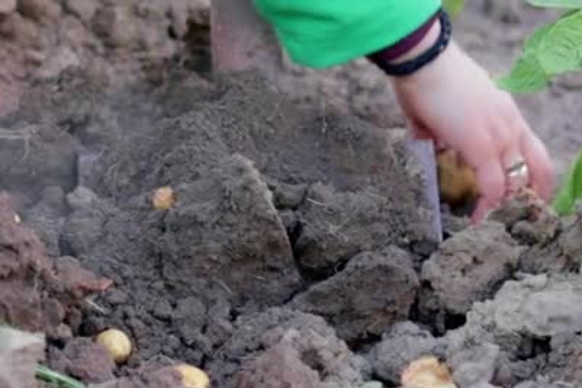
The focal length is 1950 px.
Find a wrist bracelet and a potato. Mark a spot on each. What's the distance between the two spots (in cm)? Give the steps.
Wrist bracelet: at (423, 55), depth ≈ 152.7 cm
Potato: at (456, 179), depth ≈ 158.6 cm
Offset across the image ≈ 10.0 cm
Depth offset = 158.6 - 152.7 = 5.9 cm
Distance = √(offset across the image² + depth offset²) = √(10.0² + 5.9²) = 11.6 cm
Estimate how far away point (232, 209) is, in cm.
137.1
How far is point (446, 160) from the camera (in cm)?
158.6
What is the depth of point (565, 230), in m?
1.393
